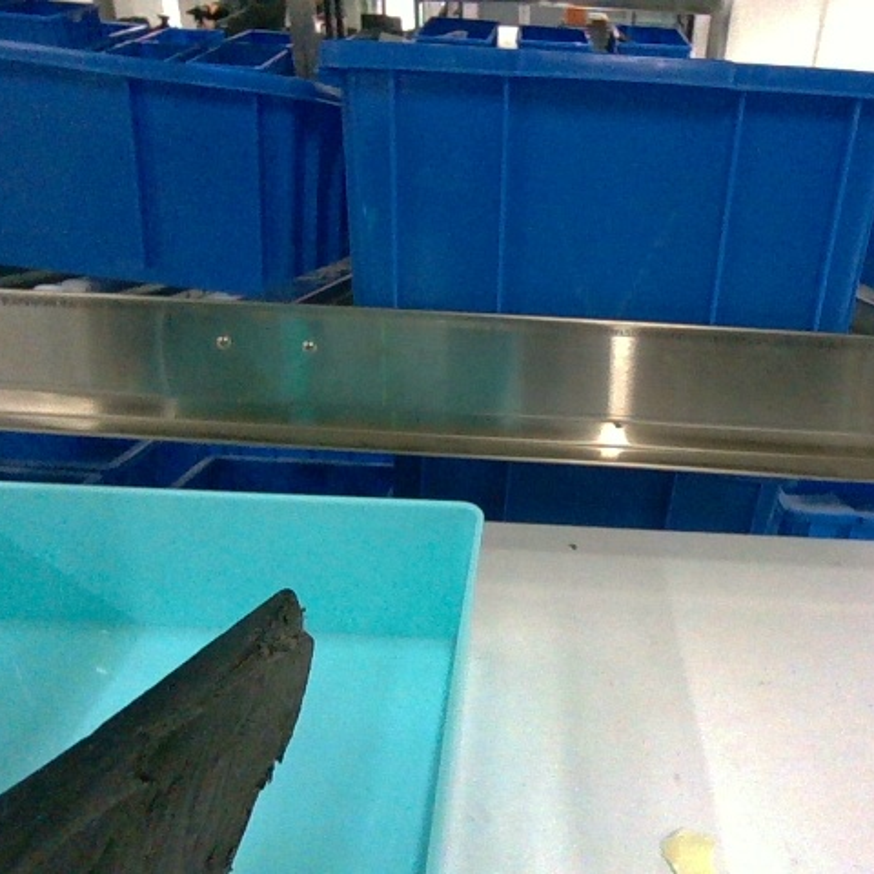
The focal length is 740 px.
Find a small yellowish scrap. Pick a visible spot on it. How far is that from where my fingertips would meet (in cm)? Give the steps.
Where the fingertips would meet: pixel (603, 613), depth ≈ 10.1 cm
Small yellowish scrap: pixel (691, 849), depth ≈ 35.5 cm
Ahead = object depth − fingertip depth = 35.5 − 10.1 = 25.4 cm
Right of the fingertips ≈ 6.5 cm
Down from the fingertips ≈ 17.3 cm
Straight-line distance = √(ahead² + right² + down²) = √(25.4² + 6.5² + 17.3²) = 31.4 cm
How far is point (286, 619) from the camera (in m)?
0.092
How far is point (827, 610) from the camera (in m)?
0.522
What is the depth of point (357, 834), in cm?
34.1
